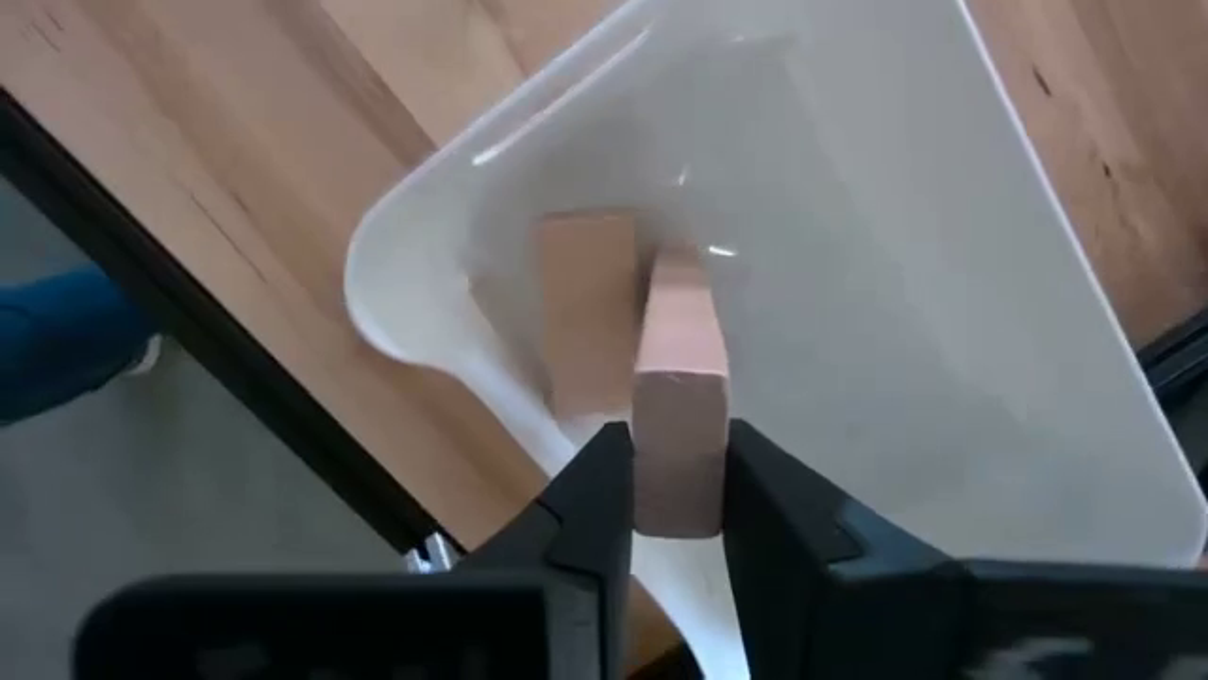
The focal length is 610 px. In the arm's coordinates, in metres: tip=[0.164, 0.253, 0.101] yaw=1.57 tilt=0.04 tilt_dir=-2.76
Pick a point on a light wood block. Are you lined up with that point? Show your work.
Light wood block: pixel (682, 425)
Spot straight below the gripper: (674, 445)
Gap right in the image ≈ -0.001 m
Gap up in the image ≈ 0.011 m
Image right, in the arm's axes = (cos(yaw), sin(yaw)) = (cos(1.57), sin(1.57)) = (0.001, 1.000)
Image up, in the arm's axes = (-sin(yaw), cos(yaw)) = (-1.000, 0.001)
Move = gap right * image right + gap up * image up = -0.001 * (0.001, 1.000) + 0.011 * (-1.000, 0.001) = (-0.011, -0.001) m
Goal = tip + move = (0.164, 0.253) + (-0.011, -0.001) = (0.153, 0.252) m
Length of the move = sqrt((-0.011)^2 + (-0.001)^2) = 0.011 m
Lined up (within 0.02 m)? 0.011 < 0.02, so yes
